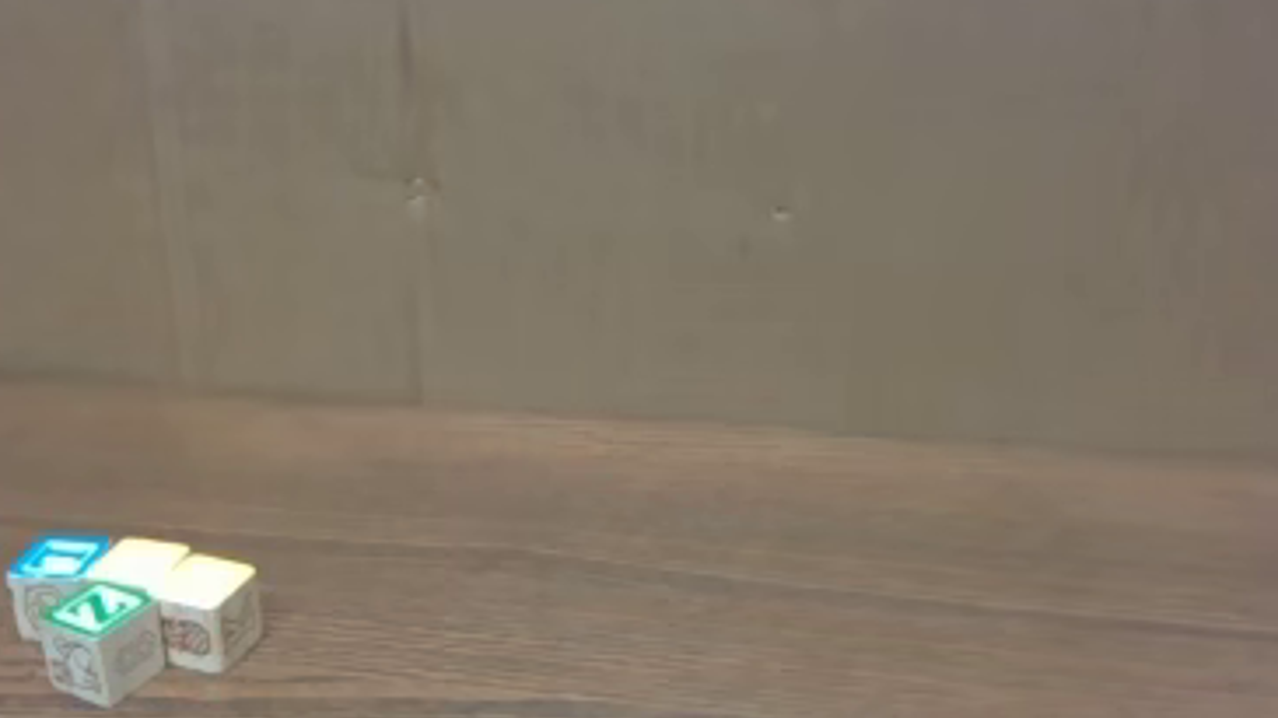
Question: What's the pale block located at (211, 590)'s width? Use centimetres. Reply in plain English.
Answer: roughly 3.5 cm

